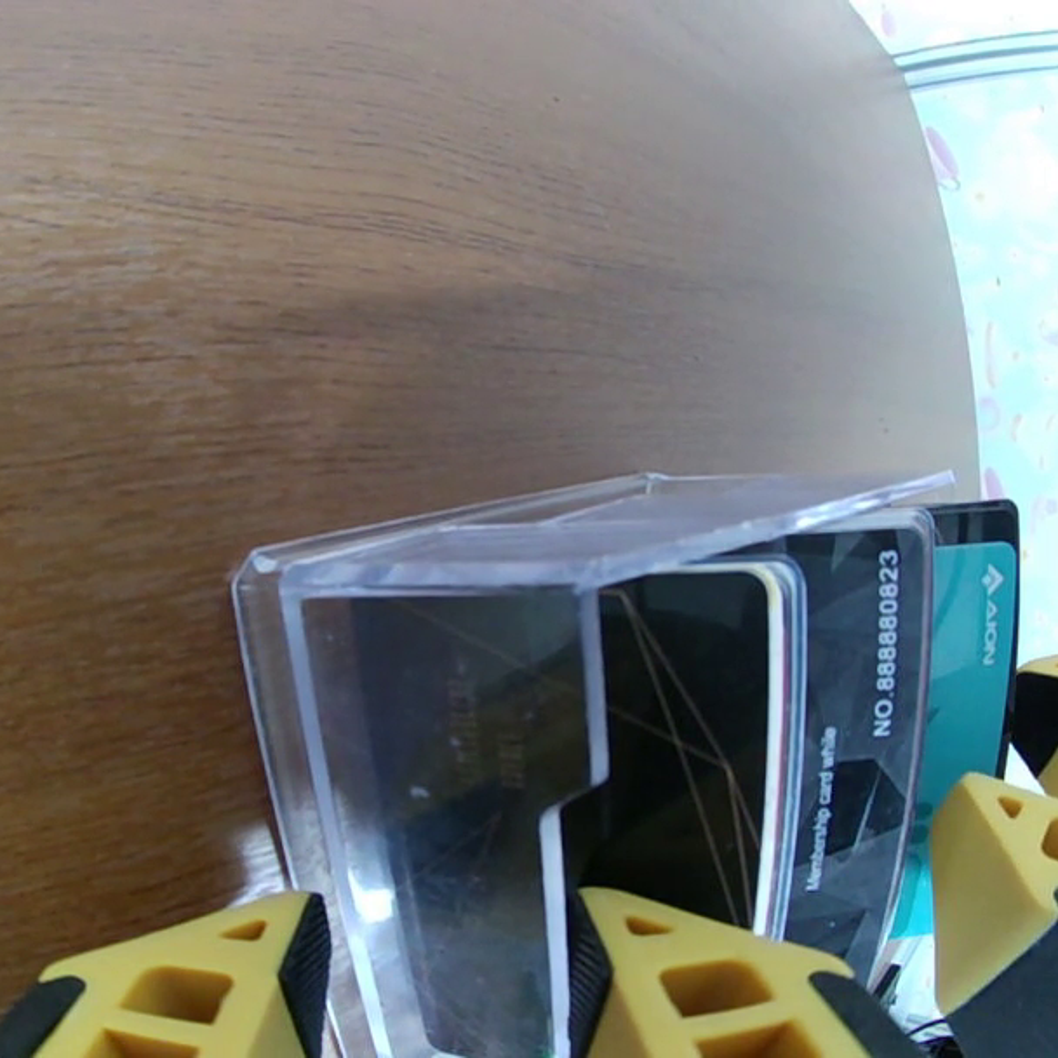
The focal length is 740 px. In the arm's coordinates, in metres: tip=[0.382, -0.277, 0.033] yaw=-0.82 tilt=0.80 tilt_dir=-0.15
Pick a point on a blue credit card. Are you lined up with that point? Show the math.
Blue credit card: at (973, 575)
Going straight down, the gripper lands at: (470, 908)
Gap right in the picture ≈ 0.075 m
Gap up in the picture ≈ 0.044 m
Picture right, in the arm's axes = (cos(yaw), sin(yaw)) = (cos(-0.82), sin(-0.82)) = (0.682, -0.731)
Picture up, in the arm's axes = (-sin(yaw), cos(yaw)) = (0.731, 0.682)
Move = gap right × picture right + gap up × picture up = 0.075 × (0.682, -0.731) + 0.044 × (0.731, 0.682) = (0.083, -0.025) m
Goal = tip + move = (0.382, -0.277) + (0.083, -0.025) = (0.465, -0.302) m
Distance to move = √(0.083² + (-0.025)²) = 0.087 m
Lined up (within 0.02 m)? 0.087 ≥ 0.02, so no
